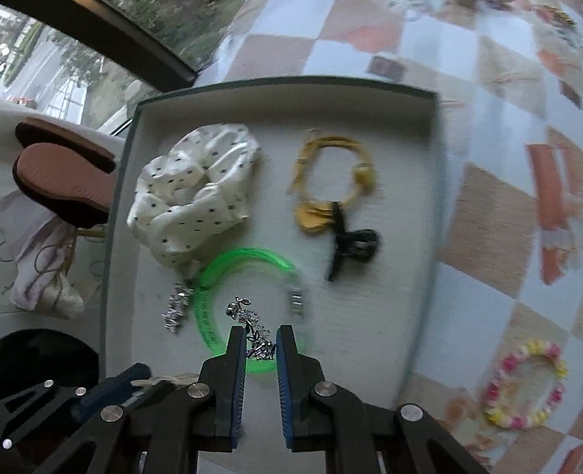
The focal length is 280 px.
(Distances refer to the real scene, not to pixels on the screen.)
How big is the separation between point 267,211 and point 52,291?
44.9cm

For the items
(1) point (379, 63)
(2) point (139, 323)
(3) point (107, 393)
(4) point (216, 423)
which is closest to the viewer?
(4) point (216, 423)

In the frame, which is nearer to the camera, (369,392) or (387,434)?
(387,434)

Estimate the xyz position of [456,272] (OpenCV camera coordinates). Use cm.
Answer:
(9.9, 1.8, 14.8)

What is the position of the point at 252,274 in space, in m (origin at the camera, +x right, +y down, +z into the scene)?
(-0.025, 0.023, 0.176)

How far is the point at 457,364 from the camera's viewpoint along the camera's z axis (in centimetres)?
14.0

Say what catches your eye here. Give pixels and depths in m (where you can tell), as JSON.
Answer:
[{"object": "grey tray", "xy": [418, 272], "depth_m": 0.151}, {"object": "silver chain charm", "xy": [247, 323]}, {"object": "green bangle", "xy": [215, 278]}, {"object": "checkered tablecloth", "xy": [519, 225]}]

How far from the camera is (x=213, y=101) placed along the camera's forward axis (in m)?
0.175

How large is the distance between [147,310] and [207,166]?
124mm

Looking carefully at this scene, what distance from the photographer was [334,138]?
17.0cm

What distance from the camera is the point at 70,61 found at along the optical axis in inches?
80.64

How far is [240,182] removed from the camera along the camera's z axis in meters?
0.162

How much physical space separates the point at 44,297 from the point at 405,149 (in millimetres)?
551

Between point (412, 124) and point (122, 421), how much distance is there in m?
0.195

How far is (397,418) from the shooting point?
6.3 centimetres

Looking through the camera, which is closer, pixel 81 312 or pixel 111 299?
pixel 111 299

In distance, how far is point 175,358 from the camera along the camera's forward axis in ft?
0.614

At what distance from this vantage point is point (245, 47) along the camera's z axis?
0.202 metres
